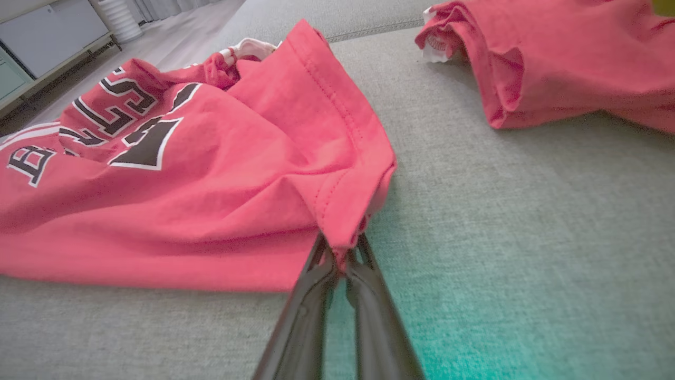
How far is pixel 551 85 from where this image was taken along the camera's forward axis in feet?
0.351

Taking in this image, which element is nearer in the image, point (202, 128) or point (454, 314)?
point (454, 314)

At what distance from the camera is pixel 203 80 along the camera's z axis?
0.218 metres

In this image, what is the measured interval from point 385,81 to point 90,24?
119.59 inches

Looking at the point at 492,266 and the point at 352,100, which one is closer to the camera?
the point at 492,266

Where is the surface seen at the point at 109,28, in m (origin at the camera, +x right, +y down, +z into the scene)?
(-1.990, -1.593, 2.147)

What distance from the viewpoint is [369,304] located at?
0.067 metres

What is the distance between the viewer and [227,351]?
0.320 feet

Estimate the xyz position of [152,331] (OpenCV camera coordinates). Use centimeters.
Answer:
(-7.8, 5.1, 10.7)

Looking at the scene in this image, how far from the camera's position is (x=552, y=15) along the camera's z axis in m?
0.130

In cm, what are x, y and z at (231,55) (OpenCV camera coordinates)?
(-9.2, -13.5, 22.2)

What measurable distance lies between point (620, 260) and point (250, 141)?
0.171 meters

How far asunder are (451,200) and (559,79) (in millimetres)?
66

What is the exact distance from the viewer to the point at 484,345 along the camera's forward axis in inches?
3.34

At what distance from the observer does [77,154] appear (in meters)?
0.177

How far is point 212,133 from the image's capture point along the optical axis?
0.150 metres

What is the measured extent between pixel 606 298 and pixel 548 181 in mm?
53

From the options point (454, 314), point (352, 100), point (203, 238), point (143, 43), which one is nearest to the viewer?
point (454, 314)

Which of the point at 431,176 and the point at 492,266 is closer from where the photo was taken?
the point at 492,266

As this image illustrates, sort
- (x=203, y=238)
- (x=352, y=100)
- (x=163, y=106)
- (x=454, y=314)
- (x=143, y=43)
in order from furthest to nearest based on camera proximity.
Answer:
1. (x=143, y=43)
2. (x=163, y=106)
3. (x=352, y=100)
4. (x=203, y=238)
5. (x=454, y=314)

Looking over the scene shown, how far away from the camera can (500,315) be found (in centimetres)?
9.0

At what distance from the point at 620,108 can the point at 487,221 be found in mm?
82

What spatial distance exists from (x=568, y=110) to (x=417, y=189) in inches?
3.25
